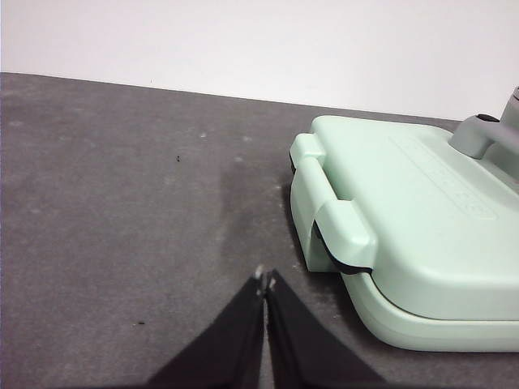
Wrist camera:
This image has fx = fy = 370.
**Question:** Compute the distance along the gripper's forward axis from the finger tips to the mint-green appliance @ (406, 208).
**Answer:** 5.1 inches

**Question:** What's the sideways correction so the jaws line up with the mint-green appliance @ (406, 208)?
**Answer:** right 3.8 inches

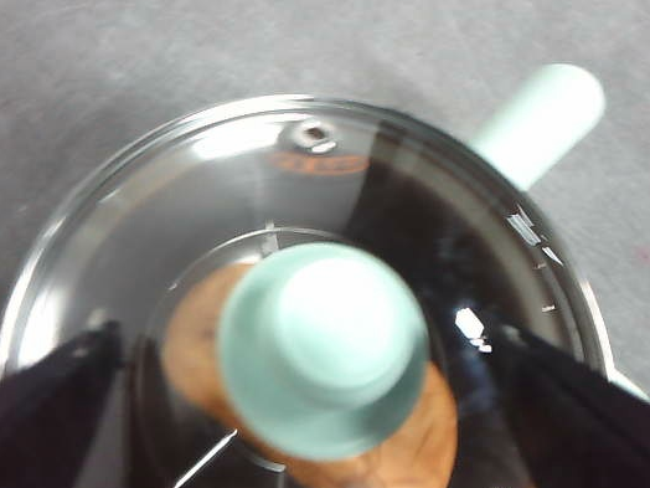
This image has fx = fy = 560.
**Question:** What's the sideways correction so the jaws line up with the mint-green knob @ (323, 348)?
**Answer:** right 0.1 inches

